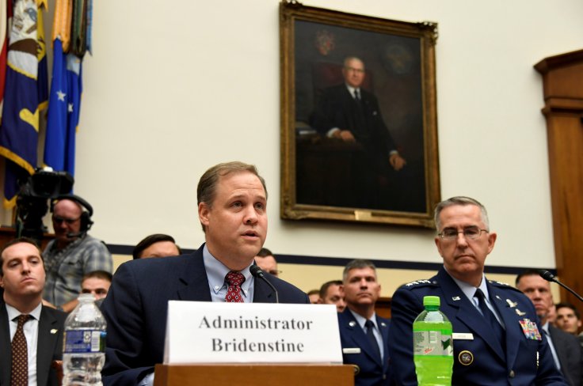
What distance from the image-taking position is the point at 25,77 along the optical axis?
6.85 m

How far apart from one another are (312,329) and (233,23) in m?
6.15

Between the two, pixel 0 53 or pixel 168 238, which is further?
pixel 0 53

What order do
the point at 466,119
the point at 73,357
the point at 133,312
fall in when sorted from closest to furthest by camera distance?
the point at 73,357
the point at 133,312
the point at 466,119

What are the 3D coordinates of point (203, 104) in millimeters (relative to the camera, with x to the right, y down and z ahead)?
(-855, -862, 7641)

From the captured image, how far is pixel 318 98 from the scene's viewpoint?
26.3 ft

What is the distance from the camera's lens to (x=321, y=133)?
7957 mm

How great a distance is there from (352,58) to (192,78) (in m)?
1.75

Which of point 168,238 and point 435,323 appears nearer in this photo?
point 435,323

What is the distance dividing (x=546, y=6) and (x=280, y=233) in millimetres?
4263

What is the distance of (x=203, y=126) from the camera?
24.9ft

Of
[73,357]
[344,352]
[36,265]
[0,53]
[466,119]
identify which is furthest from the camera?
[466,119]

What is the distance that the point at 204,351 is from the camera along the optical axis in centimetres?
199

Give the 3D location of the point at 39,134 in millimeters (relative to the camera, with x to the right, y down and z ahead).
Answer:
(-2248, -526, 7035)

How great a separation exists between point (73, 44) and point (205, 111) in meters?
1.39

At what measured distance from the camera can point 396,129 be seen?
328 inches

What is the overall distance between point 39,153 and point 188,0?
2114 millimetres

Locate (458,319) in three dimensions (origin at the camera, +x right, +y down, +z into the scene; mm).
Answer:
(706, 539, 3346)

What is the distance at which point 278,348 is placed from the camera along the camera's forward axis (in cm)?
208

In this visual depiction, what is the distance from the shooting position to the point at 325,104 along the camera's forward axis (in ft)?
26.3

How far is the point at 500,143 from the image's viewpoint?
8.71 metres

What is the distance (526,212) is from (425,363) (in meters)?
6.26
